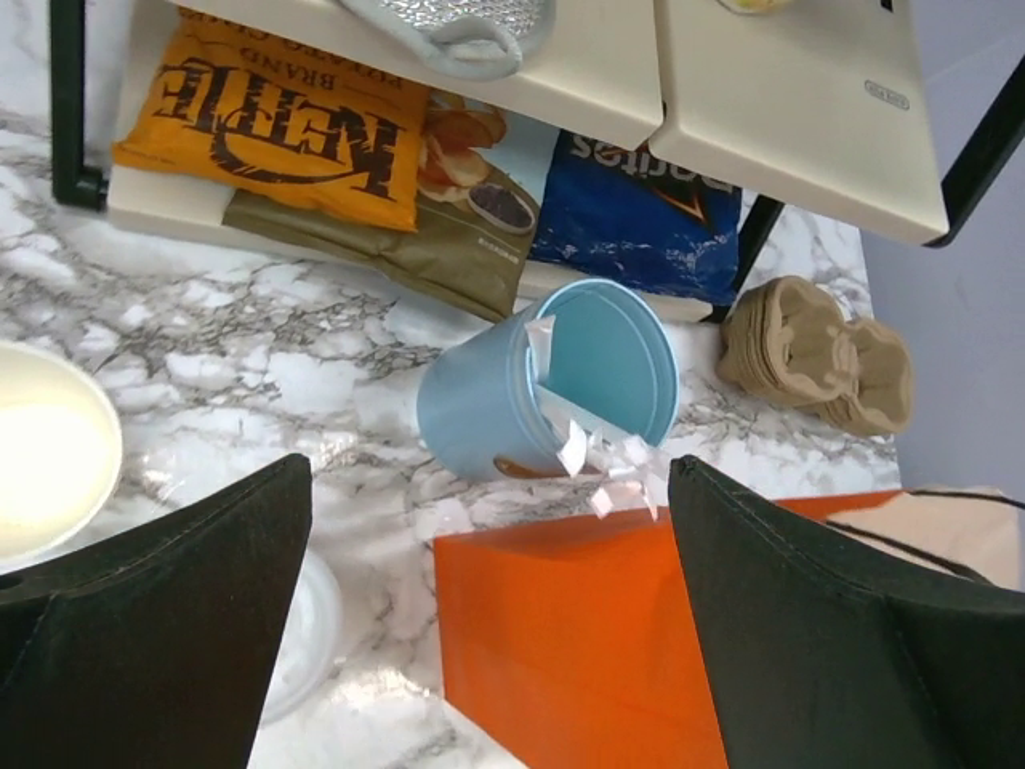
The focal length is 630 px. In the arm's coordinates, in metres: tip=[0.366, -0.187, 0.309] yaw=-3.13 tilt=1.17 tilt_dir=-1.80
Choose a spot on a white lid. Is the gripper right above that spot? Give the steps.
White lid: at (311, 633)
Spot straight below the gripper: (283, 514)
Gap right in the picture: about 0.011 m
Gap up in the picture: about -0.066 m
Picture right, in the arm's axes = (cos(yaw), sin(yaw)) = (cos(-3.13), sin(-3.13)) = (-1.000, -0.012)
Picture up, in the arm's axes = (-sin(yaw), cos(yaw)) = (0.012, -1.000)
Move = gap right * picture right + gap up * picture up = 0.011 * (-1.000, -0.012) + (-0.066) * (0.012, -1.000) = (-0.012, 0.066) m
New position = tip + move = (0.366, -0.187) + (-0.012, 0.066) = (0.354, -0.121) m
Distance to move = sqrt((-0.012)^2 + 0.066^2) = 0.067 m
Lined up (within 0.02 m)? 0.067 >= 0.02, so no
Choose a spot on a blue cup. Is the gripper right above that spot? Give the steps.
Blue cup: at (486, 431)
Spot straight below the gripper: (283, 514)
Gap right in the picture: about 0.096 m
Gap up in the picture: about 0.046 m
Picture right, in the arm's axes = (cos(yaw), sin(yaw)) = (cos(-3.13), sin(-3.13)) = (-1.000, -0.012)
Picture up, in the arm's axes = (-sin(yaw), cos(yaw)) = (0.012, -1.000)
Move = gap right * picture right + gap up * picture up = 0.096 * (-1.000, -0.012) + 0.046 * (0.012, -1.000) = (-0.095, -0.047) m
New position = tip + move = (0.366, -0.187) + (-0.095, -0.047) = (0.271, -0.234) m
Distance to move = sqrt((-0.095)^2 + (-0.047)^2) = 0.106 m
Lined up (within 0.02 m)? 0.106 >= 0.02, so no
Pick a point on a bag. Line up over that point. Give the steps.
Bag: at (253, 111)
Spot straight below the gripper: (283, 514)
Gap right in the picture: about -0.047 m
Gap up in the picture: about 0.222 m
Picture right, in the arm's axes = (cos(yaw), sin(yaw)) = (cos(-3.13), sin(-3.13)) = (-1.000, -0.012)
Picture up, in the arm's axes = (-sin(yaw), cos(yaw)) = (0.012, -1.000)
Move = gap right * picture right + gap up * picture up = -0.047 * (-1.000, -0.012) + 0.222 * (0.012, -1.000) = (0.050, -0.221) m
New position = tip + move = (0.366, -0.187) + (0.050, -0.221) = (0.416, -0.408) m
Distance to move = sqrt(0.050^2 + (-0.221)^2) = 0.227 m
Lined up already (within 0.02 m)? 0.227 >= 0.02, so no
